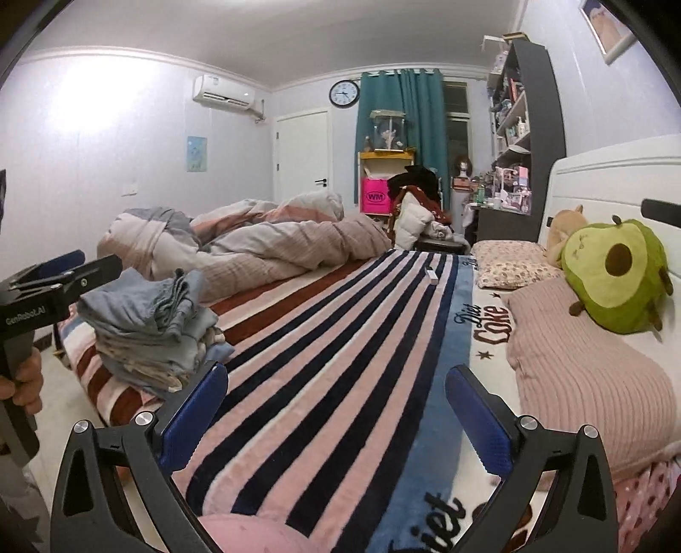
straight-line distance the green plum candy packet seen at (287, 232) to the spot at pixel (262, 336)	no green plum candy packet in this image
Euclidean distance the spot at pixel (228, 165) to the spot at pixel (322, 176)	4.1 feet
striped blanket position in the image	(324, 340)
